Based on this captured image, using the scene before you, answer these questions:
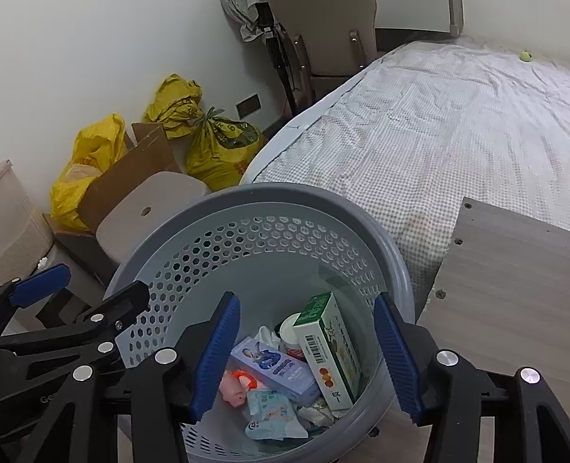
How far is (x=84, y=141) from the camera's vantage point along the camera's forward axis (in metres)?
0.747

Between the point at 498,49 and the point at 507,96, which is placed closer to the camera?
the point at 507,96

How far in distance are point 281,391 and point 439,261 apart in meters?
0.262

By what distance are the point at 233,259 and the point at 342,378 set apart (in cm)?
18.7

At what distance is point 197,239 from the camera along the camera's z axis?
0.315 meters

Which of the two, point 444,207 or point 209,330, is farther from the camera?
point 444,207

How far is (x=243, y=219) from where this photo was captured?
318 millimetres

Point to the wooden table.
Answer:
(559, 293)

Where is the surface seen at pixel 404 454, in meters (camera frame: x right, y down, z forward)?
(0.069, 0.136, 0.130)

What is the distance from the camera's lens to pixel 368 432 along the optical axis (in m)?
0.138

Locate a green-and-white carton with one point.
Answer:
(331, 351)

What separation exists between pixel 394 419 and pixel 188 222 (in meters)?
0.261

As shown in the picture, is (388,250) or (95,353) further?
(388,250)

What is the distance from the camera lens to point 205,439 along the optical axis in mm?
208

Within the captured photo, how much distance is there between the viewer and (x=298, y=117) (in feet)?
2.247

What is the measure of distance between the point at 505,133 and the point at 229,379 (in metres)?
0.668

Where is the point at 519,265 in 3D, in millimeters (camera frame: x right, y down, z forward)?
(195, 29, 187)

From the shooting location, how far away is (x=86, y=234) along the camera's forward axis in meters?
0.754

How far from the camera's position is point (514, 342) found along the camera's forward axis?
15.1cm
